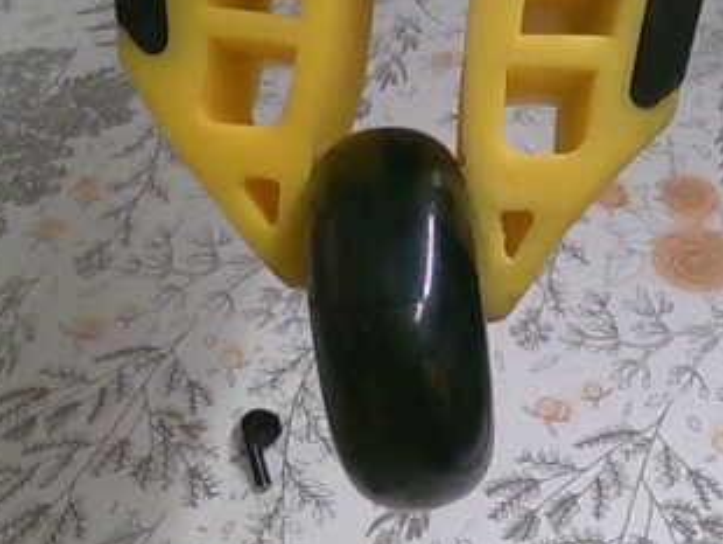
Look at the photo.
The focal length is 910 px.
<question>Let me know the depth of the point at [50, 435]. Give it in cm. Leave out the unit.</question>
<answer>36.8</answer>
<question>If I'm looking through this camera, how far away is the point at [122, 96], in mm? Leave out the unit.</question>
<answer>512</answer>
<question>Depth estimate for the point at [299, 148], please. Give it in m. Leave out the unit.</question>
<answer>0.113</answer>
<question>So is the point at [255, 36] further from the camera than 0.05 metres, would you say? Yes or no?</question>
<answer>Yes.</answer>
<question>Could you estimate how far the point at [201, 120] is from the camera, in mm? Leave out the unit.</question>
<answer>113</answer>
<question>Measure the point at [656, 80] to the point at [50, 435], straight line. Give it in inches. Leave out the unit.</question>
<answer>12.6</answer>
